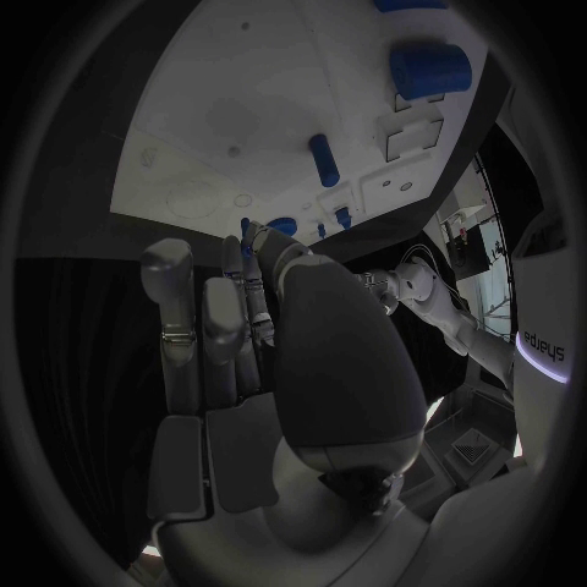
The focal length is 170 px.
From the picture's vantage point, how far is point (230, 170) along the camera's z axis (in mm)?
128

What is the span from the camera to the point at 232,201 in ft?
0.603

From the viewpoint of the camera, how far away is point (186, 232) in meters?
0.210

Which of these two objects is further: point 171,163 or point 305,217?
point 305,217

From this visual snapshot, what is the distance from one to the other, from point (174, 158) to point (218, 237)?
157 mm

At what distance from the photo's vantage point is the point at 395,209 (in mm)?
309

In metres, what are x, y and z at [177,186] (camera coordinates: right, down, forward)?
(-0.114, -0.087, 0.131)

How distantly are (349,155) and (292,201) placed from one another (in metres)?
0.092

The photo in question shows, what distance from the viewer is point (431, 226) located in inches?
43.80

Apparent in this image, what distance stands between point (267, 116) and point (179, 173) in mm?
93

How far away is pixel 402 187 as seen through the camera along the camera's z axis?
8.45 inches

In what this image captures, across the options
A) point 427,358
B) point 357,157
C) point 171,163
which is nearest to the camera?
point 171,163

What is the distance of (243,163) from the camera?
12.5 centimetres

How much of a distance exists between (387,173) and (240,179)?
19.2 centimetres

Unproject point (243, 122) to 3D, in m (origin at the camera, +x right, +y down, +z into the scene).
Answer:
(-0.032, -0.097, 0.090)

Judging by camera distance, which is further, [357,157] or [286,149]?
[357,157]

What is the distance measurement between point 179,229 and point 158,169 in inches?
3.98

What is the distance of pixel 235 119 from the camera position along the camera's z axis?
85mm

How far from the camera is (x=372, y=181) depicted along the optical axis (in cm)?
19.7

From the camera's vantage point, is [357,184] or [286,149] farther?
[357,184]

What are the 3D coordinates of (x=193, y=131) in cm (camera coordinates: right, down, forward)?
(-6.6, -9.0, 8.1)

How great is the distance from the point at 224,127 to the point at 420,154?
0.238 m

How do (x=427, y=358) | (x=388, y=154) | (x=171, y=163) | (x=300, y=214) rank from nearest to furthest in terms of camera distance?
(x=171, y=163)
(x=388, y=154)
(x=300, y=214)
(x=427, y=358)
